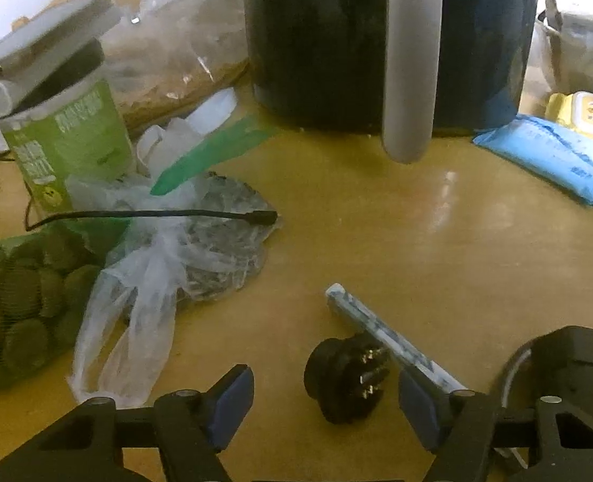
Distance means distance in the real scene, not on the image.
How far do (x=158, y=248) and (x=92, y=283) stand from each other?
0.144 ft

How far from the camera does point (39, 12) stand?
20.72 inches

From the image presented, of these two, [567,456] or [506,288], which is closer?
[567,456]

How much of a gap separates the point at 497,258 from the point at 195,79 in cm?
33.1

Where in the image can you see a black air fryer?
[383,25]

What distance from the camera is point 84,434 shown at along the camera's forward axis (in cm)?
8.0

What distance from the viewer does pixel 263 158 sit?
0.309 m

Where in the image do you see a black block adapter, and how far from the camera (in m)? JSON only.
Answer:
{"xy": [577, 365], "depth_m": 0.130}

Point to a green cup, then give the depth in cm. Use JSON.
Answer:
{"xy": [69, 142], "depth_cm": 24.1}

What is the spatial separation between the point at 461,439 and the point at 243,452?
11.4 cm

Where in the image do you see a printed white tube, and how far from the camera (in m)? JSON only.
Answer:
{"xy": [391, 341], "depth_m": 0.170}

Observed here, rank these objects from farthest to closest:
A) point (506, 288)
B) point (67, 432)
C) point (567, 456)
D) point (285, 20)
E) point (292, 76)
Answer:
1. point (292, 76)
2. point (285, 20)
3. point (506, 288)
4. point (67, 432)
5. point (567, 456)

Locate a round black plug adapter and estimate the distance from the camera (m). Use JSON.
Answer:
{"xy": [346, 381], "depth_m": 0.151}

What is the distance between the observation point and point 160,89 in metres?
0.371

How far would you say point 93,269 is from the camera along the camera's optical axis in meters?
0.203

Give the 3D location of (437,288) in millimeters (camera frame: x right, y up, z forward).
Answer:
(79, -26, 212)

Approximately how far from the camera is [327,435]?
15.9 cm

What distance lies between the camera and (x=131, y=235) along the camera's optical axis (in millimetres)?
213

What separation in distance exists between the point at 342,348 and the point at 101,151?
0.228 metres

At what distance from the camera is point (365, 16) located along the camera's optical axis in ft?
0.786

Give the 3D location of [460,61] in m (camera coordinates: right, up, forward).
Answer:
(0.123, 0.143, 0.266)

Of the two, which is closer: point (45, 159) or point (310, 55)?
point (45, 159)
